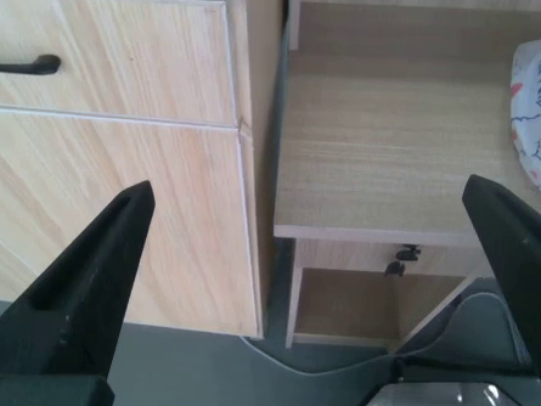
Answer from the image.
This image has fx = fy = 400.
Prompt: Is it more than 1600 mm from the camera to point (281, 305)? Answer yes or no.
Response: No

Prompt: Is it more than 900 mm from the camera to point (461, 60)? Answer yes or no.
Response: No

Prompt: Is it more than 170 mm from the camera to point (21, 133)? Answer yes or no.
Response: Yes

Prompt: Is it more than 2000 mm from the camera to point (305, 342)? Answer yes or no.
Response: No

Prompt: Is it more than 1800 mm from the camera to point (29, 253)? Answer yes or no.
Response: No

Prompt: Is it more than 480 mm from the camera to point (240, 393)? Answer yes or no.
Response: Yes

